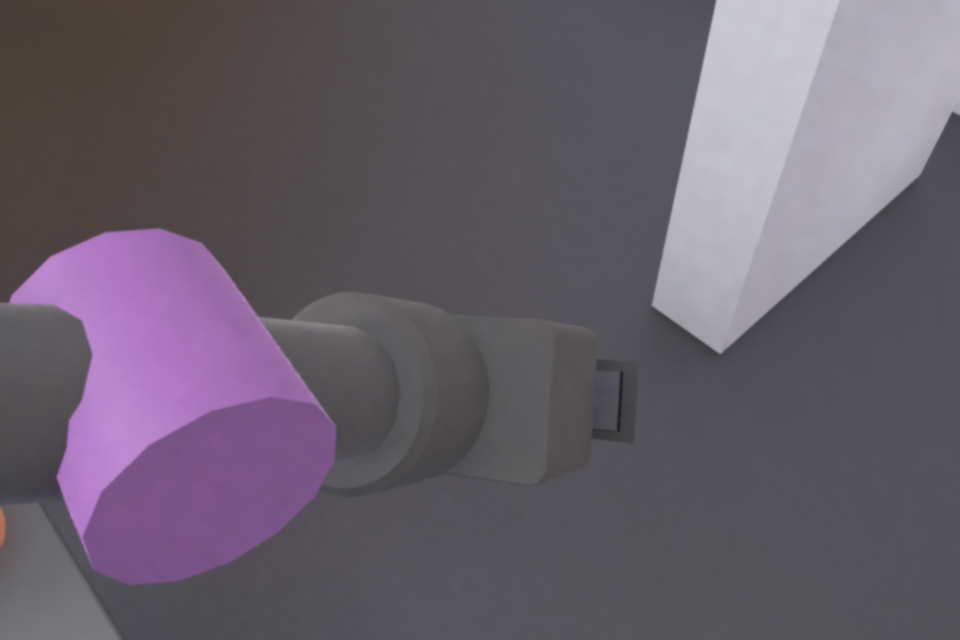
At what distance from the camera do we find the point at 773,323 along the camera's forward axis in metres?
1.618

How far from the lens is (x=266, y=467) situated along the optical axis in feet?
0.564

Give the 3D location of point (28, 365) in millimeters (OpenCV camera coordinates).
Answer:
(-86, 9, 154)

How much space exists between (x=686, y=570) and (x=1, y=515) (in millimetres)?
986

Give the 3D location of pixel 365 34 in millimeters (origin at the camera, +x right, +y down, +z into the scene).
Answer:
(-329, -820, 2329)

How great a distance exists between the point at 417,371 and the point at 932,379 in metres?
1.553

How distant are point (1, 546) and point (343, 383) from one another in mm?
623

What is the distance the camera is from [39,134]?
6.796 feet

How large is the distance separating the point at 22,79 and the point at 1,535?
1956mm

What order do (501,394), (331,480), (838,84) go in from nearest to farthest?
(331,480), (501,394), (838,84)

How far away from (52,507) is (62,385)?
4.736 feet

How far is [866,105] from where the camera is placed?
131.6 cm

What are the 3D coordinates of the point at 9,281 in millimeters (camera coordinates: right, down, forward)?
(-1013, -83, 1746)

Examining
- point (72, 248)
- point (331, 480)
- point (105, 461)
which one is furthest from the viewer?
point (331, 480)

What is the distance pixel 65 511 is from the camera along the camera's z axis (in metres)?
1.396

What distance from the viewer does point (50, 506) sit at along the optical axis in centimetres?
140.3

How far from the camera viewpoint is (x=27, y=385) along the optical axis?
0.502 feet

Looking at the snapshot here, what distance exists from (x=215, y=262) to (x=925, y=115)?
174.7 cm

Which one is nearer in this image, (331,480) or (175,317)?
(175,317)

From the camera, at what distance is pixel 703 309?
1.533 m

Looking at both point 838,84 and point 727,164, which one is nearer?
point 838,84

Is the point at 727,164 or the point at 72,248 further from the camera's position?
the point at 727,164

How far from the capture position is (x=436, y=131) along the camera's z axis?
2036 millimetres
